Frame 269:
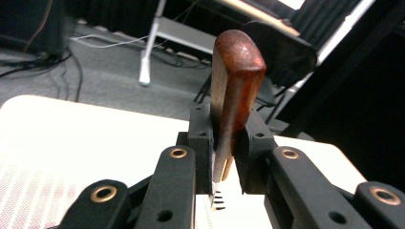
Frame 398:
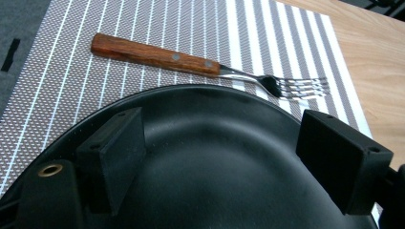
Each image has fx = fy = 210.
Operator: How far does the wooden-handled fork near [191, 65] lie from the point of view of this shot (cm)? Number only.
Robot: 16.4
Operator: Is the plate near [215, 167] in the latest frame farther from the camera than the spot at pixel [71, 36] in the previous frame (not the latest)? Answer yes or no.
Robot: no
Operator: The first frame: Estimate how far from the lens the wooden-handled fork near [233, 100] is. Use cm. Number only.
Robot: 6.7
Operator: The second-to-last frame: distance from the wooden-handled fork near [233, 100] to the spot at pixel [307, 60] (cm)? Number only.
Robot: 103.1
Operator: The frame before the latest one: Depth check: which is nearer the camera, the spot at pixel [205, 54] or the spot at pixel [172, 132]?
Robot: spot at pixel [172, 132]
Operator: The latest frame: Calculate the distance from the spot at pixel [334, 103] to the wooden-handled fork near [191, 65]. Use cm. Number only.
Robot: 15.3
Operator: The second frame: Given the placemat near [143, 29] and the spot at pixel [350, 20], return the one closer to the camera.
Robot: placemat near [143, 29]
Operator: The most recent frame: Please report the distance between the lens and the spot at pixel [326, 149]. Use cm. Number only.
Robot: 8.1
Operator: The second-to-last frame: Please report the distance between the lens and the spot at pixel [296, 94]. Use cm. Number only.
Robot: 146.6
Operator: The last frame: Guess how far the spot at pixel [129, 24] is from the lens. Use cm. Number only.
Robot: 17.5
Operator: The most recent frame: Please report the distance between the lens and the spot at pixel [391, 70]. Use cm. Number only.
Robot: 26.7
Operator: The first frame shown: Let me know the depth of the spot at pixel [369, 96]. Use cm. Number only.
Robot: 118.6
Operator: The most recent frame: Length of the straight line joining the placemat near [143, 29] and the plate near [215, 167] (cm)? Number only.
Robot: 13.0
